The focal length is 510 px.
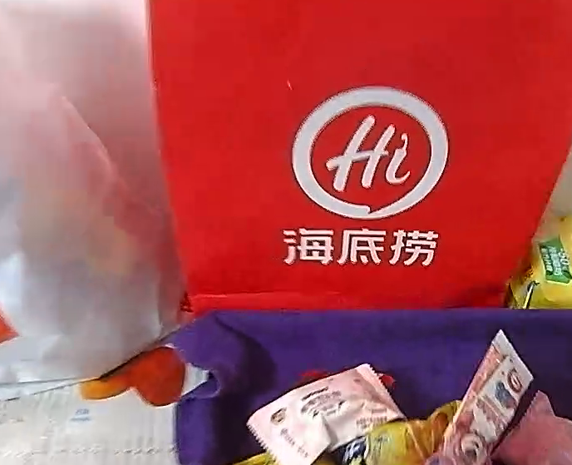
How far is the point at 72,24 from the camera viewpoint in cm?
31.3

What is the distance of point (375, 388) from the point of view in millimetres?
272

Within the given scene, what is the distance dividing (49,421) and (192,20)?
0.887 ft

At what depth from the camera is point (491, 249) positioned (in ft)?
1.032

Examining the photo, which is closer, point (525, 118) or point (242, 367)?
point (525, 118)

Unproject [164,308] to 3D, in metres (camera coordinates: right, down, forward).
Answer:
(-0.089, 0.051, 0.363)

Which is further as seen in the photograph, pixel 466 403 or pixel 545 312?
pixel 545 312

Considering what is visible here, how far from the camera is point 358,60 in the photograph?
0.799 ft

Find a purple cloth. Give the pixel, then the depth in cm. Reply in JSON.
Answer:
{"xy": [351, 347], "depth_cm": 34.8}

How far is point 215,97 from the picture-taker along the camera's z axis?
255mm

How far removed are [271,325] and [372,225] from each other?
3.83 inches

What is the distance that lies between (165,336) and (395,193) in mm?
197

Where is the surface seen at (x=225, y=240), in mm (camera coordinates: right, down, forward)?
(-37, 4, 315)

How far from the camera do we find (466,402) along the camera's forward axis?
234mm

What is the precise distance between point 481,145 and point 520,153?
0.024 m

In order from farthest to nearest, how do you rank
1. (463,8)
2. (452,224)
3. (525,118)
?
(452,224)
(525,118)
(463,8)

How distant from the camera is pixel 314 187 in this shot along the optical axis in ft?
0.960

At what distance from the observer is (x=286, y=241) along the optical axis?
0.316m

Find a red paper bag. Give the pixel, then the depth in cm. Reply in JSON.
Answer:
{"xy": [376, 122], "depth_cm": 26.5}
